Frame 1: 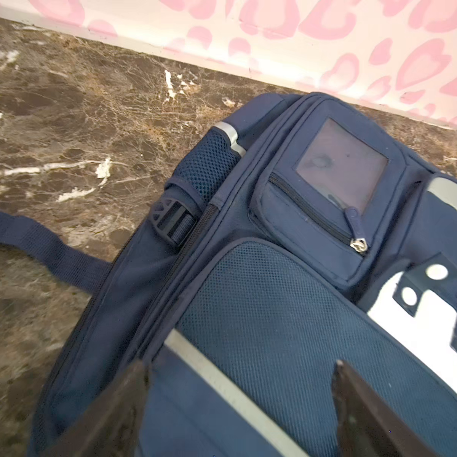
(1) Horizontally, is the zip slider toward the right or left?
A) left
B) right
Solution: B) right
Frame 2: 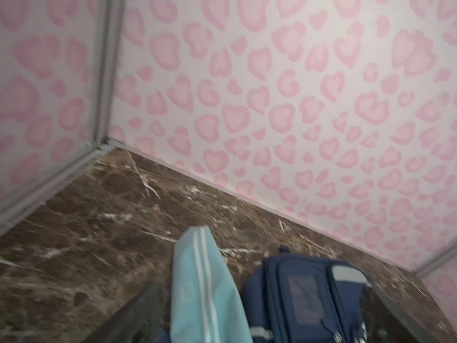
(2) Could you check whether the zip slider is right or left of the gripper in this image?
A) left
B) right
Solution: B) right
